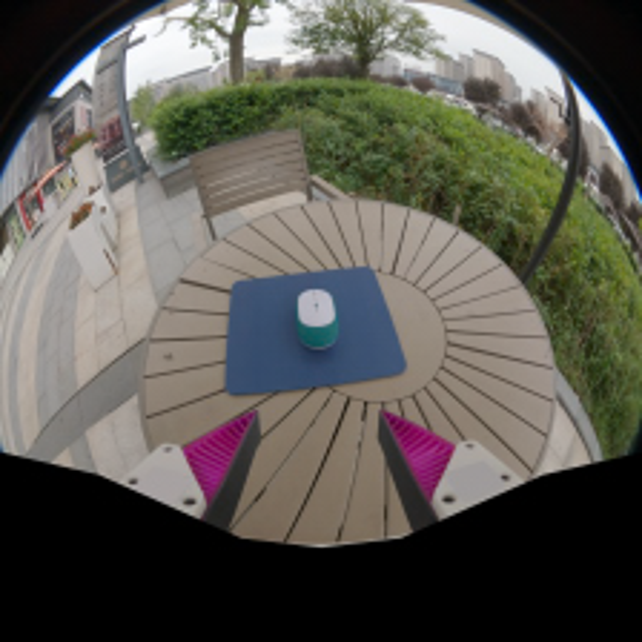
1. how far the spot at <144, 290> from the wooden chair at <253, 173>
About 116.6 centimeters.
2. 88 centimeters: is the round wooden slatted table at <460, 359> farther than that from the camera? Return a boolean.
False
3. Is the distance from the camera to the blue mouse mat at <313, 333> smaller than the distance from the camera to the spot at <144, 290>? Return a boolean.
True
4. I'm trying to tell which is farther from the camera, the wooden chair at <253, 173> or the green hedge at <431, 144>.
The green hedge.
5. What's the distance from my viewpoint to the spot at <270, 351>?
About 36.2 centimeters.
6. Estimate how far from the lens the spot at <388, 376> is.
About 34.0 centimeters.
